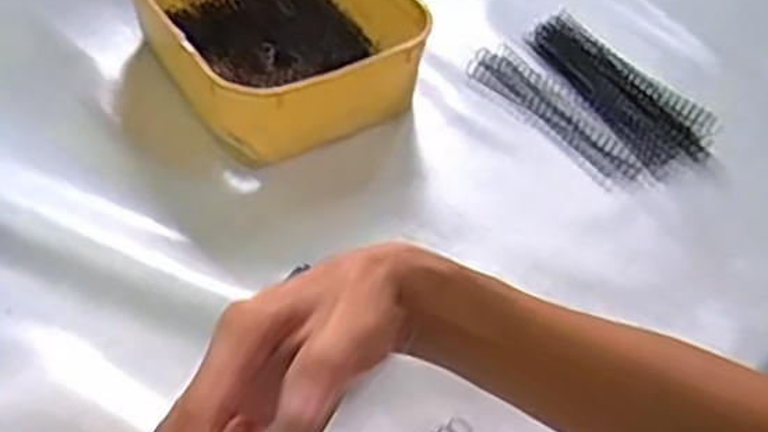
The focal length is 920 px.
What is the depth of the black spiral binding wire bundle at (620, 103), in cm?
66.4
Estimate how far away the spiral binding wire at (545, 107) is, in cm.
65.3
